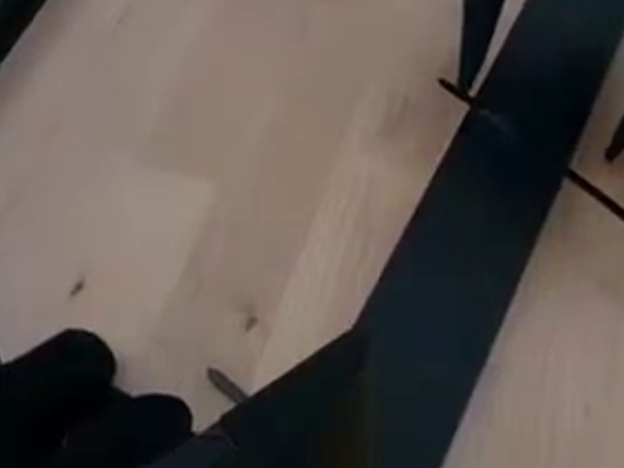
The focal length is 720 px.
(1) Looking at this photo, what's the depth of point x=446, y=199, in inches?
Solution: 11.5
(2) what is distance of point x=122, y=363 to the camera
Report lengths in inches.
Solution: 11.0
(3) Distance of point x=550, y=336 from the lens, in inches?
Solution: 10.2
